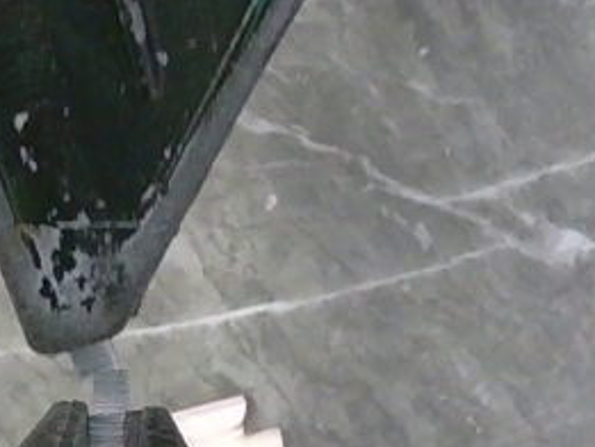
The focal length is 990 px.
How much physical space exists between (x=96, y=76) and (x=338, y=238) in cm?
22.7

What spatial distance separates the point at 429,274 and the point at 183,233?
8.7 centimetres

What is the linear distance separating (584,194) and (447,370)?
8.1 centimetres

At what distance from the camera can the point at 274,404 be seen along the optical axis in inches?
12.78

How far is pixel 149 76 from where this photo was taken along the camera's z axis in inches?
4.52

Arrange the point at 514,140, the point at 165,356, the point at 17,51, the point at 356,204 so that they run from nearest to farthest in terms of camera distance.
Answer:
the point at 17,51 < the point at 165,356 < the point at 356,204 < the point at 514,140

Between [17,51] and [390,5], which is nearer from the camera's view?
[17,51]

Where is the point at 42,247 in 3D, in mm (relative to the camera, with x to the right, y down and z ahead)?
(-32, 3, 119)

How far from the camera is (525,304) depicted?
0.358m

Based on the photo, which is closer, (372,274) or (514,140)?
(372,274)

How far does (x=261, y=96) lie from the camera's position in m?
0.331

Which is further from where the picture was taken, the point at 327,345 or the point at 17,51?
the point at 327,345

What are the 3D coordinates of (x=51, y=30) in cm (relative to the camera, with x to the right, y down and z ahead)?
(-2.8, -2.2, 11.1)

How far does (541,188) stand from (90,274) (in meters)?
0.266

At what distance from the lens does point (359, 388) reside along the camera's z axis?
1.099ft

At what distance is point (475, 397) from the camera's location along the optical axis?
34.9 cm

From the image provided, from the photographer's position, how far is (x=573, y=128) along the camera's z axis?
0.370 m

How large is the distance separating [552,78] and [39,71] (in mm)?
284

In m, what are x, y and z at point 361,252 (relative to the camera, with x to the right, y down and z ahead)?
(0.020, 0.010, 0.339)

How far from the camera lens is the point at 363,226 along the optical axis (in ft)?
1.115

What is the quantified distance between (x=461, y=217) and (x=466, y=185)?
0.011 meters

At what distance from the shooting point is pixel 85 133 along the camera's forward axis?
0.116 m

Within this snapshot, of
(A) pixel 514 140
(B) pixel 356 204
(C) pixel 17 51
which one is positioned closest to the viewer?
(C) pixel 17 51
